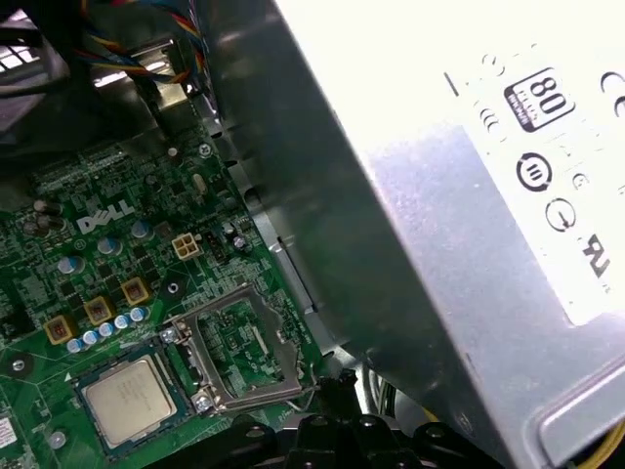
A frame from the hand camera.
Operator: Does the silver power supply at [469, 195] fall at a range of less than 0.2 m from the camera?
Robot: Yes.
Operator: How far does the spot at [267, 21] lie from the point of view of this shot? I need it in metres.
Robot: 0.069 m.
Operator: Distance of the silver power supply at [469, 195] relative to the spot at [365, 32]? I need it in metres.
Robot: 0.032 m.
Operator: Which of the spot at [117, 48] and the cpu at [128, 394] is at the front, depth-wise?
Robot: The spot at [117, 48].
Operator: Give the depth of the spot at [365, 32] relative to the camera. I need it in metres.
Robot: 0.063 m.
Operator: Tell me how far it is between the cpu at [128, 394] and the spot at [267, 21]. I need it in metres.
Robot: 0.170 m.
Operator: How distant is the spot at [142, 379] from the spot at [117, 48]? I need it in metres.
Robot: 0.141 m.
